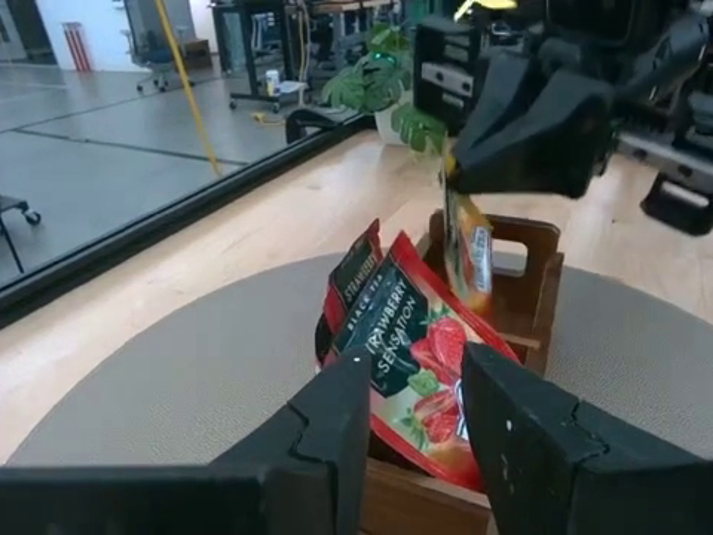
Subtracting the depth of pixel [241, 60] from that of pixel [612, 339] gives -164.4in.
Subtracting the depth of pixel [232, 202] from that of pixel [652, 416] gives -10.1in.
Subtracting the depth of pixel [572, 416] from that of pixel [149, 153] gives 128.2in.
